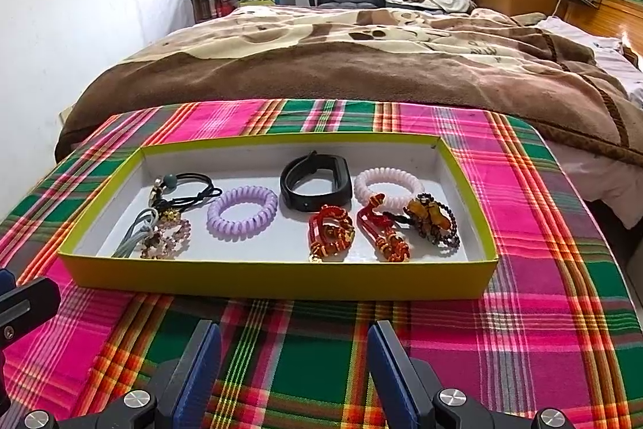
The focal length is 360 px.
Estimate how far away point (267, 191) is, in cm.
27.2
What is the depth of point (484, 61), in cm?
79.3
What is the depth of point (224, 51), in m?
0.851
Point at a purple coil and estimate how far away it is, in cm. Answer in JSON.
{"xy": [263, 195], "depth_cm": 27.3}
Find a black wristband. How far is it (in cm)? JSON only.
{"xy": [305, 166], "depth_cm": 29.2}
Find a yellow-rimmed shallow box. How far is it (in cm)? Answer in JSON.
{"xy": [266, 266], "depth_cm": 18.4}
